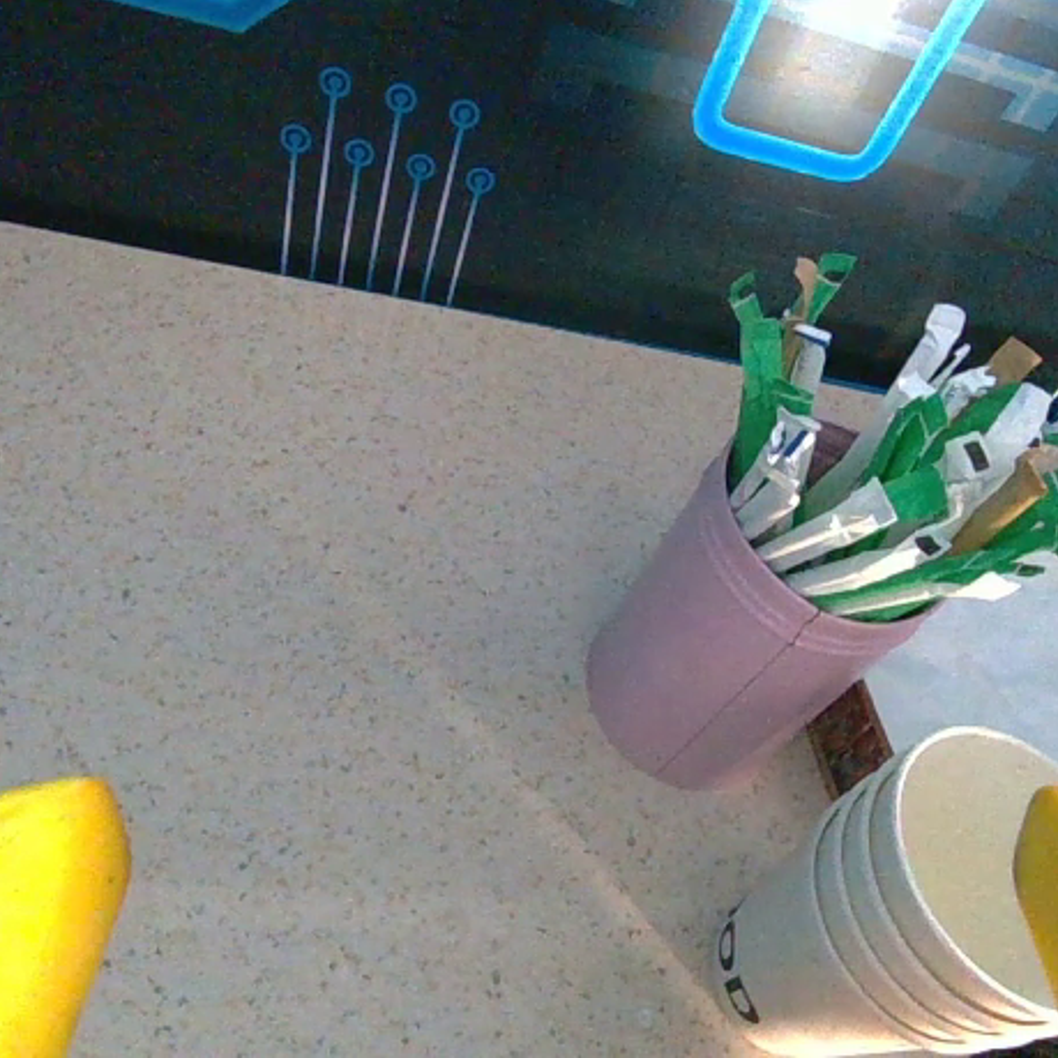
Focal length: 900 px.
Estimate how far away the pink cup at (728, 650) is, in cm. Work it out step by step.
True size ≈ 9.2 cm
Opposite edges: (640, 578), (811, 718)
Size in pixels = sqrt((811 - 640)^2 + (718 - 578)^2) = 221 px
Depth = focal length * true size / size in pixels = 900 * 9.2 / 221 = 37.5 cm
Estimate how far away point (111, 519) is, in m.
0.43
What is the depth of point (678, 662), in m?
0.37
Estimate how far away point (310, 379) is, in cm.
52.4
